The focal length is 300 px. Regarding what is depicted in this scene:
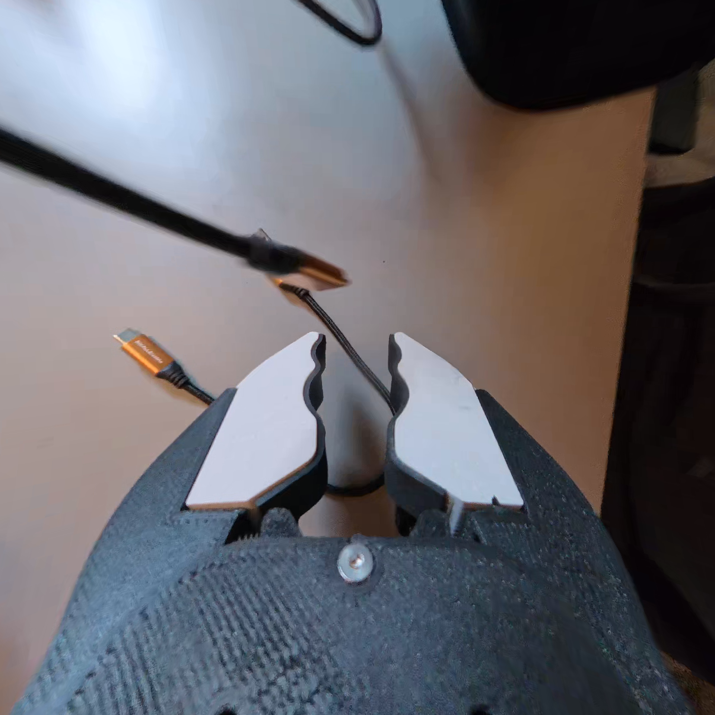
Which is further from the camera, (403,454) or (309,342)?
(309,342)

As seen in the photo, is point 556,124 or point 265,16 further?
point 556,124

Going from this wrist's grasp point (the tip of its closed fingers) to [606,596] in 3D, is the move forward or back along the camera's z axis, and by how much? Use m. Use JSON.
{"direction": "back", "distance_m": 0.095}

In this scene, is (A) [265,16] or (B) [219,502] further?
(A) [265,16]

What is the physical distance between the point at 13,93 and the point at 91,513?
21.2 cm

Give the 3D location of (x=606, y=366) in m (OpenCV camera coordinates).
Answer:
(0.156, 0.006, 0.188)

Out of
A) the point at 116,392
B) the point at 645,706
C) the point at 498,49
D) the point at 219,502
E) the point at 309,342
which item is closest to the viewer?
the point at 645,706

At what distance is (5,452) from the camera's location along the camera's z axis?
0.14 metres

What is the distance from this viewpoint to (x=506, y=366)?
18.0cm

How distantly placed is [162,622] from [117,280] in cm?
16.4

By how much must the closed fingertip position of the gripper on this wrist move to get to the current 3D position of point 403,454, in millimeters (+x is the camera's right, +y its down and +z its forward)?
(11, 33, -71)

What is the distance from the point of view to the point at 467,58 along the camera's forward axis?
180mm

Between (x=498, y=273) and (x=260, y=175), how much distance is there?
5.82 inches

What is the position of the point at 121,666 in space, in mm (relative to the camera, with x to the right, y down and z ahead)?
(-31, 41, 39)

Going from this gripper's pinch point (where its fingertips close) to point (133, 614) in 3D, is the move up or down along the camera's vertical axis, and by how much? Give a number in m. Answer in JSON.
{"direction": "down", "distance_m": 0.047}

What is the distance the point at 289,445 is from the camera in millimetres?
75

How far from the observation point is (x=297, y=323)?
0.16 metres

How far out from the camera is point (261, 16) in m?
0.17

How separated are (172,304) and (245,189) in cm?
7.4

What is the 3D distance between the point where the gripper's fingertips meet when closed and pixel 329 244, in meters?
0.06

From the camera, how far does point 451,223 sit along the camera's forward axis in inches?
7.04

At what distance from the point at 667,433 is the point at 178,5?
1.165ft

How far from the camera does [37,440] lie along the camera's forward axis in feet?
0.48

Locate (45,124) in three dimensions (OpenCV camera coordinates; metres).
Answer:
(-0.157, -0.117, 0.151)

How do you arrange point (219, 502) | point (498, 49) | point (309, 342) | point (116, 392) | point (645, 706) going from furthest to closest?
point (498, 49) → point (116, 392) → point (309, 342) → point (219, 502) → point (645, 706)

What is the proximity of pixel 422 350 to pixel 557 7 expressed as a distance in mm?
222

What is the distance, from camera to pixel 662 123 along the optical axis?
0.859 feet
